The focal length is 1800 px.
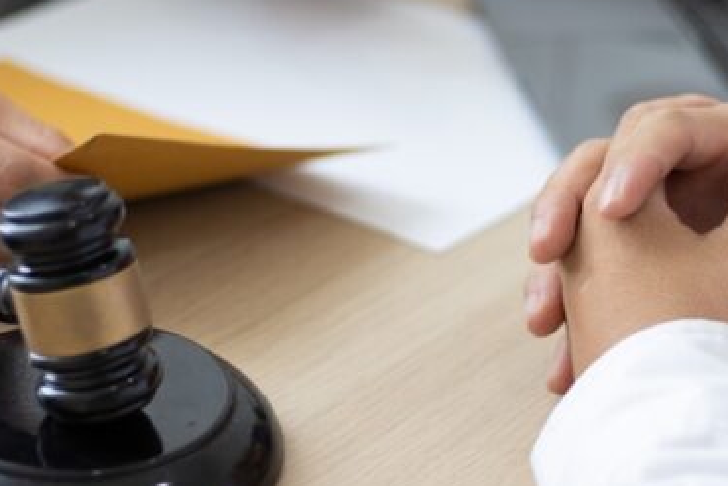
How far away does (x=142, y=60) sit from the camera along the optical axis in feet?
3.96

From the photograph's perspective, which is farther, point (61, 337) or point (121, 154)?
point (121, 154)

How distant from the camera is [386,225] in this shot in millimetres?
989

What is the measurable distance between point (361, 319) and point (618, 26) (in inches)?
17.5

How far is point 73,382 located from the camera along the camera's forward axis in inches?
29.0

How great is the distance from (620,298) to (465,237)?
8.8 inches

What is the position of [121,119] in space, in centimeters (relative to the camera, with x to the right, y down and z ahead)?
(-13, -7, 100)

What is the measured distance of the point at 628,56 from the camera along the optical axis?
3.95 ft

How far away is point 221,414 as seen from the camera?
759mm

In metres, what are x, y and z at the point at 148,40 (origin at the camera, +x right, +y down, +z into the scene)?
(-0.15, -0.14, 1.24)

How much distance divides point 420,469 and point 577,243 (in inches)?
5.1

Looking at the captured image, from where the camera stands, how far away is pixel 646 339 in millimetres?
726

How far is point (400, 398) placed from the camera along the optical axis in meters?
0.83

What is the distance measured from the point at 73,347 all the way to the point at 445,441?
173mm

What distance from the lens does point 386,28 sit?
1273mm

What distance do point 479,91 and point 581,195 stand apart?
13.9 inches

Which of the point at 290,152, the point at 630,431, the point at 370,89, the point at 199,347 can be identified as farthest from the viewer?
the point at 370,89

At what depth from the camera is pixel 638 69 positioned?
1.18 meters

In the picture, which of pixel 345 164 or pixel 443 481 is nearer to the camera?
pixel 443 481

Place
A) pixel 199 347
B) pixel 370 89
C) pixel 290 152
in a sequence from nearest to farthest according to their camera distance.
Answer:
pixel 199 347, pixel 290 152, pixel 370 89

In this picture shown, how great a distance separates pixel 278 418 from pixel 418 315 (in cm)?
12

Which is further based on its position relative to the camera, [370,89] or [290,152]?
[370,89]

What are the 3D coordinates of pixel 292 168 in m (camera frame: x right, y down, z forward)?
(-0.04, -0.04, 1.04)
